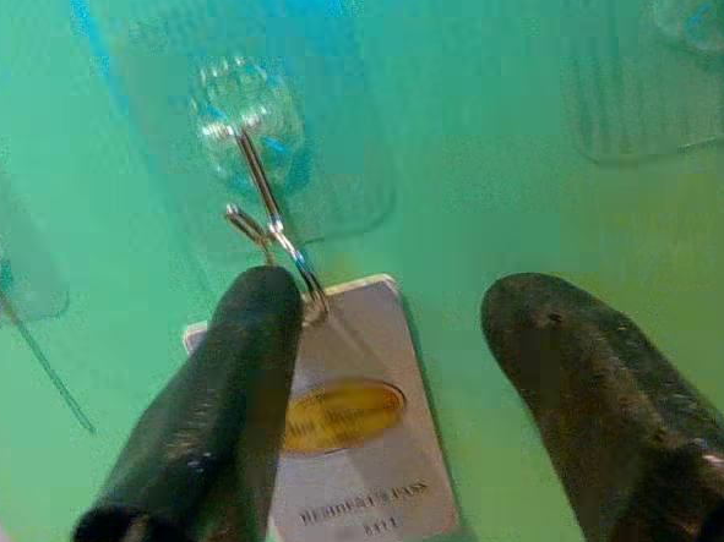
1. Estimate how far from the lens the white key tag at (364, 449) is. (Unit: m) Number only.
0.127
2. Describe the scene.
A pale rectangular card with a yellow oval on it hangs from a metal hook on a clear backing, against a green surface. Two dark gripper fingers reach in from the bottom, one of them overlapping the card. Parts of other clear hook pads show at the left edge and the top right.
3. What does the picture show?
Two dark gripper fingers are beside a pale pass card hanging from a metal hook on a green surface.
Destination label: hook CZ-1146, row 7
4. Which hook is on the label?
The label says hook CZ-1146.
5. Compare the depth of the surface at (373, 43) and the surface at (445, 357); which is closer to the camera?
surface at (373, 43)
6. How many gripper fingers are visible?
Two fingers
